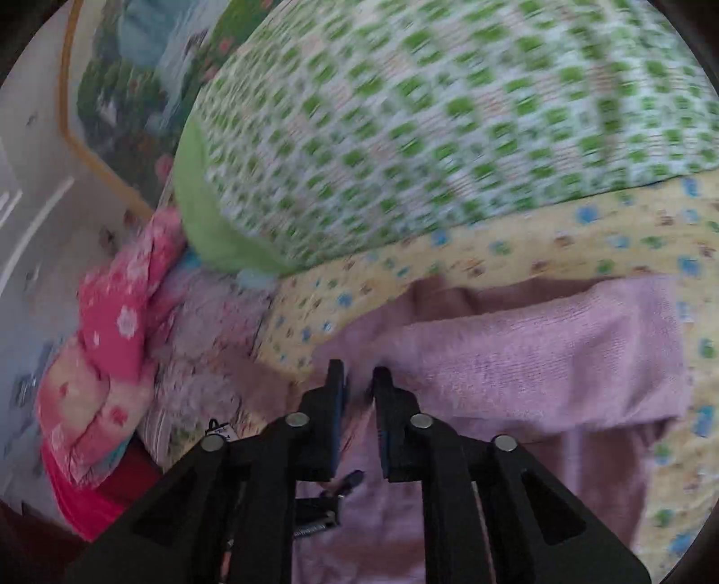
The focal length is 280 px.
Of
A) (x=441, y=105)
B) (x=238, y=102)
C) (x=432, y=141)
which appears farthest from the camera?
(x=238, y=102)

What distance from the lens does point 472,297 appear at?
1.004ft

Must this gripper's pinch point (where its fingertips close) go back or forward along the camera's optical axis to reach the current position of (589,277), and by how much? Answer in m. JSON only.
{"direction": "forward", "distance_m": 0.101}

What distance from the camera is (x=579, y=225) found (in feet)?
0.841

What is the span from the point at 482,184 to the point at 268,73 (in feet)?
1.110

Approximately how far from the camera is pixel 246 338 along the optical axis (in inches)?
24.90

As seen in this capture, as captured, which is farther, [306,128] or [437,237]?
[437,237]

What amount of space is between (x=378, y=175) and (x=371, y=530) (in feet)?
1.532

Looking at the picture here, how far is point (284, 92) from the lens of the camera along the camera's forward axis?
0.286m

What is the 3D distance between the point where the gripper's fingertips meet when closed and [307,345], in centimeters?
38.3

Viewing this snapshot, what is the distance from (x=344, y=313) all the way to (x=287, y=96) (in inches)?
13.92

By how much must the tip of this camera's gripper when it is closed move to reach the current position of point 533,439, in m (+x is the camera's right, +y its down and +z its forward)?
(0.171, 0.102, 0.073)

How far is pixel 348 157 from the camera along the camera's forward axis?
341mm

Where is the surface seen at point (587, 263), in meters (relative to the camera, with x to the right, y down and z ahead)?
(0.271, -0.039, 0.238)

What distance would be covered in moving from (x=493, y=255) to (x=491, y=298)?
0.240ft

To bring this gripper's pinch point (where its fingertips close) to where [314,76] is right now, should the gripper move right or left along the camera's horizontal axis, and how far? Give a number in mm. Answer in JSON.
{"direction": "left", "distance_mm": 53}

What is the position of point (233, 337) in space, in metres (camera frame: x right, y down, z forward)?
(-0.301, 0.099, 0.622)

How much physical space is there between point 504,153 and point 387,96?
158 millimetres

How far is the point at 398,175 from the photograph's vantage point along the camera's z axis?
13.71 inches

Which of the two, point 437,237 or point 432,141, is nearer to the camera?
point 432,141

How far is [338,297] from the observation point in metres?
0.496

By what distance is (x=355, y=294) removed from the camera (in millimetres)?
472

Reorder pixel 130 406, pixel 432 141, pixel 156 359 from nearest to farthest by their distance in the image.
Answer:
pixel 432 141
pixel 130 406
pixel 156 359

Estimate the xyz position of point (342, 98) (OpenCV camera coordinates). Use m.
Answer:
(-0.017, -0.239, 0.270)

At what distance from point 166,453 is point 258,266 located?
590 mm

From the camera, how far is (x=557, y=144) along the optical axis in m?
0.229

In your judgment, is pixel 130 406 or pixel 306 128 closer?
pixel 306 128
